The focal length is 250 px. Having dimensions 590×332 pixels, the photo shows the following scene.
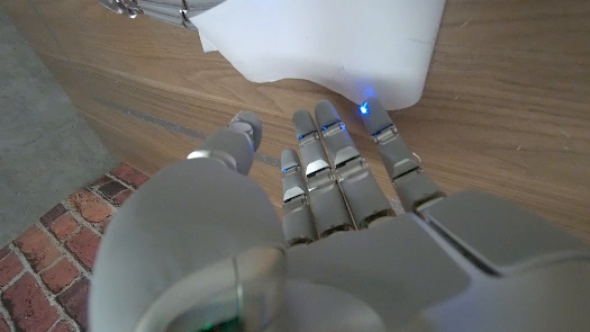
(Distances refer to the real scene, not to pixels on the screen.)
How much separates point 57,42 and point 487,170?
0.76m

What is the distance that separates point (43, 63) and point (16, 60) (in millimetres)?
50

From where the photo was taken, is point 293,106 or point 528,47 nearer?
point 528,47

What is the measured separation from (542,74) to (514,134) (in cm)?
3.8

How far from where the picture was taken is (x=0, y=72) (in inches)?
23.78

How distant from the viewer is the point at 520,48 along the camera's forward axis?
14.5 centimetres

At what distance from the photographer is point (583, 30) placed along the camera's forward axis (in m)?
0.13

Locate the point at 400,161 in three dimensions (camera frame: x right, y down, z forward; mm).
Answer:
(48, -2, 114)

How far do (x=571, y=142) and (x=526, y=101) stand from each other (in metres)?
0.04

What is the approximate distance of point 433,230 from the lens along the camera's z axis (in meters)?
0.07

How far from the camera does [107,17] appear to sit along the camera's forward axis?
358 mm

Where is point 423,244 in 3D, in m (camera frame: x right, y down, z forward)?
(0.033, 0.019, 0.065)

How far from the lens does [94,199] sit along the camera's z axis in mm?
729

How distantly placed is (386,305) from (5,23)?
95.9cm

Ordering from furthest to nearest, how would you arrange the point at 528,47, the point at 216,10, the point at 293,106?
the point at 293,106, the point at 216,10, the point at 528,47

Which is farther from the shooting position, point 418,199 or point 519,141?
point 519,141

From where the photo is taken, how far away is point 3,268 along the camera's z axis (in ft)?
1.97

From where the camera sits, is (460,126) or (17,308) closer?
(460,126)

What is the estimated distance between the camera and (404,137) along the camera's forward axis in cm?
21.6

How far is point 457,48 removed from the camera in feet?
0.53

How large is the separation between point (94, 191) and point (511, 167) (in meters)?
0.96

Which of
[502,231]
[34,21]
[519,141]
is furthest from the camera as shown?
[34,21]

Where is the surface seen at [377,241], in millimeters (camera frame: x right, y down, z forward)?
(23, 19, 70)
